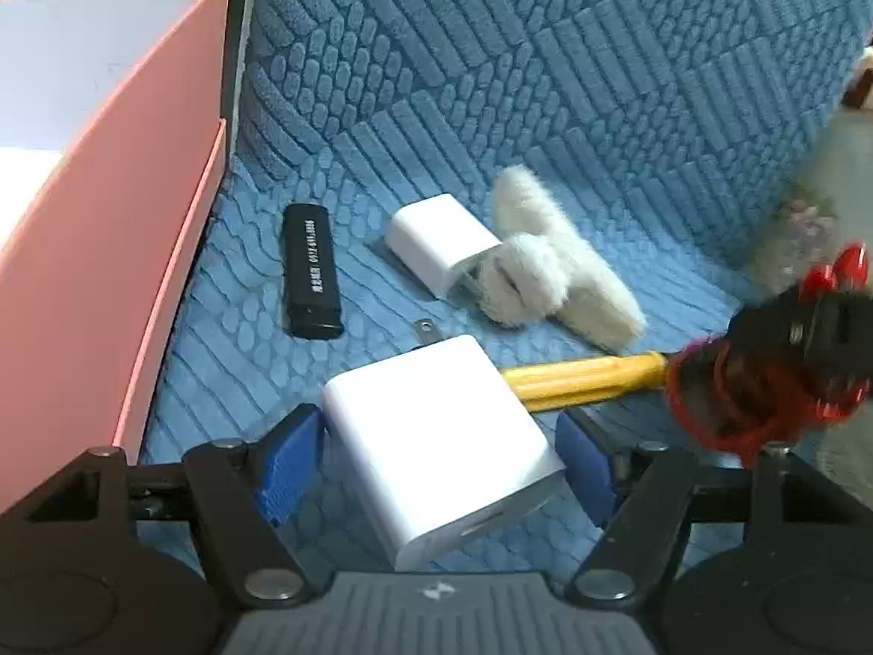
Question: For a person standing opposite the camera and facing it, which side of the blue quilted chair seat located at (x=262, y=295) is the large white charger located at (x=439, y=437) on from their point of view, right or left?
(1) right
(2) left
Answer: (2) left

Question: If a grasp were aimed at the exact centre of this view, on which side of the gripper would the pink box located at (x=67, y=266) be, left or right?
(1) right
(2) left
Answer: (2) left

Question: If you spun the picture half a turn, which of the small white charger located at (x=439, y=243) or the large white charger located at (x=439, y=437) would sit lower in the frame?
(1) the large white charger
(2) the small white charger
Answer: (2) the small white charger

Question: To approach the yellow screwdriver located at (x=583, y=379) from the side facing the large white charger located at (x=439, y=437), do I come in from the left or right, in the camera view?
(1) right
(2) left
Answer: (2) left

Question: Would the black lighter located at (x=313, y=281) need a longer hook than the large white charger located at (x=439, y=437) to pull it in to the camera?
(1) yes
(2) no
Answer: (1) yes

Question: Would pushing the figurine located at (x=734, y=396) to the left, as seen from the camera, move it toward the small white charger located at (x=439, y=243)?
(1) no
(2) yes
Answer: (2) yes

